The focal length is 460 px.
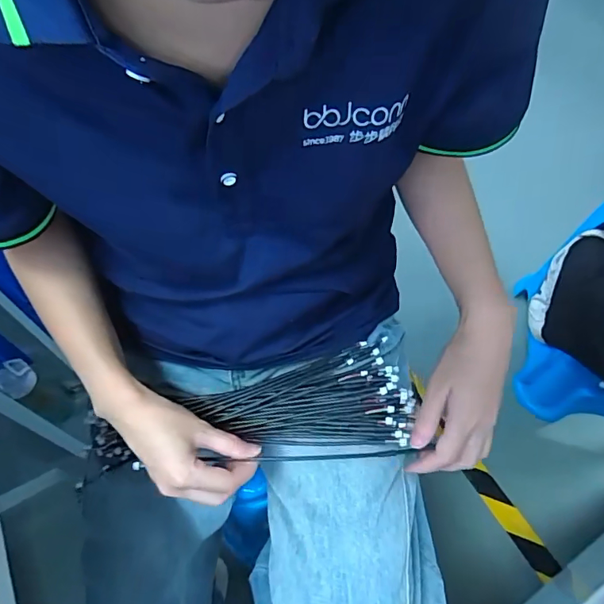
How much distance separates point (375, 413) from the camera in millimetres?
421

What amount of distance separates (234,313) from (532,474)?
94.8 centimetres

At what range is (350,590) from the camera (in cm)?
35.8

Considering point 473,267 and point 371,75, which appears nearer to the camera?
point 371,75

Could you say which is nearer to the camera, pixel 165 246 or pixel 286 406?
pixel 165 246

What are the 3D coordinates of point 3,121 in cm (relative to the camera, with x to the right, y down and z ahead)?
(-15.4, -9.3, 23.2)

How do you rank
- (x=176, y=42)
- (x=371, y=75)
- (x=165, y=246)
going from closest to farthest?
(x=176, y=42), (x=371, y=75), (x=165, y=246)

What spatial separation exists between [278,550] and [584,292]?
1.654 feet

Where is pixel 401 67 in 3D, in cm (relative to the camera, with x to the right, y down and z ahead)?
(5.9, -14.0, 27.9)

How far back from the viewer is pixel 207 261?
343mm

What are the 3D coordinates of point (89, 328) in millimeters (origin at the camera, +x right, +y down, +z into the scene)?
(-180, 23, 380)

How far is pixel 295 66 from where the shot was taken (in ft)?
0.753

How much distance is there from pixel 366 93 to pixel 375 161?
0.195 ft

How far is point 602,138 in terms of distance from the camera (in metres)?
1.791

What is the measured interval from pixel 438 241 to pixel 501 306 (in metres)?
0.079

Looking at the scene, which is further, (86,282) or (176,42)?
(86,282)

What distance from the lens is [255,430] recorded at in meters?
0.423

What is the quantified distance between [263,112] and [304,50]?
54mm

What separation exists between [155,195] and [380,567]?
0.334 m

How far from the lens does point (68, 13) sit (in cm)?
19.4

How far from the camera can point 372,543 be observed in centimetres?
37.7

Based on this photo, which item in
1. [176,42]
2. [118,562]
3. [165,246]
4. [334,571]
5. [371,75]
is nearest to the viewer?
[176,42]

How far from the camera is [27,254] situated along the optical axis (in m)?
0.375
